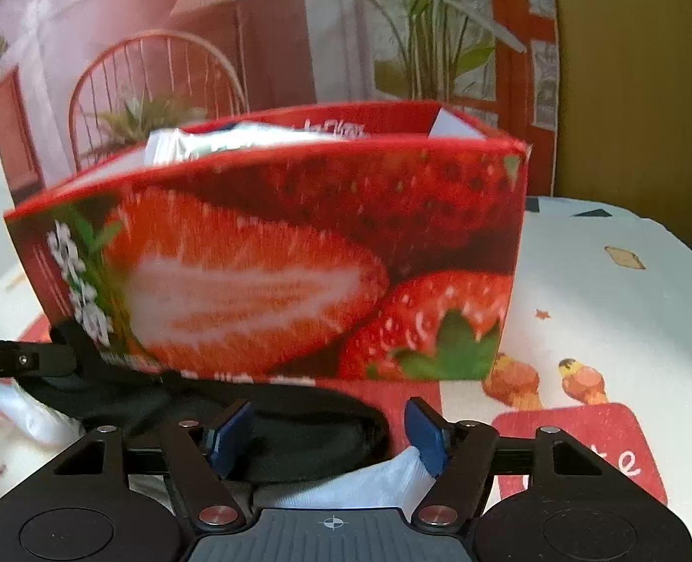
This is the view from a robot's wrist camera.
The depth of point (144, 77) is 54 cm.
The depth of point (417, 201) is 15 cm.
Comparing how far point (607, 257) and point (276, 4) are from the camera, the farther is point (276, 4).
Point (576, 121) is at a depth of 50 cm.
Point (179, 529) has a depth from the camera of 5 cm.
